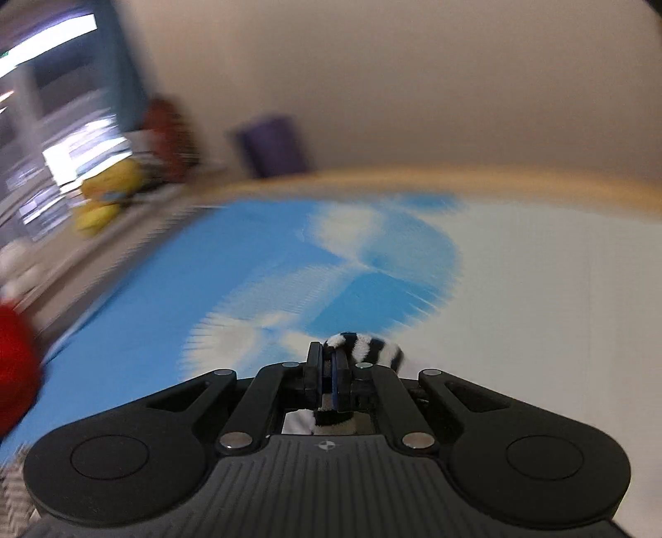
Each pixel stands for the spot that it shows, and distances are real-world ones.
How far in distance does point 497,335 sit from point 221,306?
424mm

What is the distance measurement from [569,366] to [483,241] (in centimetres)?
23.6

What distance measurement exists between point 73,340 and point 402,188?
93.9 centimetres

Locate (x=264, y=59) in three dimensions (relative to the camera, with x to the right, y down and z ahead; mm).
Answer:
(-247, -841, 945)

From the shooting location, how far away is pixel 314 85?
0.932m

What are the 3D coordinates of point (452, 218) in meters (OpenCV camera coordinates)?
(0.207, -0.103, 0.483)

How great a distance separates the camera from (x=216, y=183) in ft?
4.093

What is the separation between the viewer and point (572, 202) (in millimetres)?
404

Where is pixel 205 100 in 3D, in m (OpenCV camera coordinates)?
(-0.535, -0.774, 1.101)

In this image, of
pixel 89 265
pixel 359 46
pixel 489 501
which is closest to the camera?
pixel 489 501

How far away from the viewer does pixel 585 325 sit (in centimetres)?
24.2

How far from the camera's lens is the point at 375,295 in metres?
0.401

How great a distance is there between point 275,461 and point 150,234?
127.5cm

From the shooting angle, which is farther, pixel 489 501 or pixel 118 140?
pixel 118 140

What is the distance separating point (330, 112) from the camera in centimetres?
97.4

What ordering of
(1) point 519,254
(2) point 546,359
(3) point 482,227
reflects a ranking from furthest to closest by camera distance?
1. (3) point 482,227
2. (1) point 519,254
3. (2) point 546,359

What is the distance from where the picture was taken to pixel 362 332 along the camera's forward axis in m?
0.356

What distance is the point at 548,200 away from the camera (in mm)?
434

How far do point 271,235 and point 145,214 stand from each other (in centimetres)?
74.4

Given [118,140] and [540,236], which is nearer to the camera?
[540,236]

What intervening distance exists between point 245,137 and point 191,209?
391 mm

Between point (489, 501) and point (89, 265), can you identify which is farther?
point (89, 265)

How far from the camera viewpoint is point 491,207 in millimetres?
471
